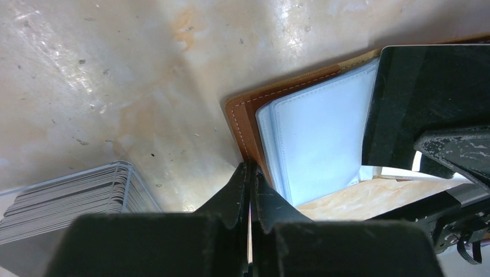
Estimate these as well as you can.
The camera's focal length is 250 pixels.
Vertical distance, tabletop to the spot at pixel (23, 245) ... 3.3 cm
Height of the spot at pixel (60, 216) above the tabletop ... 2.7 cm
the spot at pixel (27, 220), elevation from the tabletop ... 2.3 cm
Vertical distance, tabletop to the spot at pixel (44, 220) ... 2.6 cm
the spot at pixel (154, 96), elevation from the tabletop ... 0.0 cm
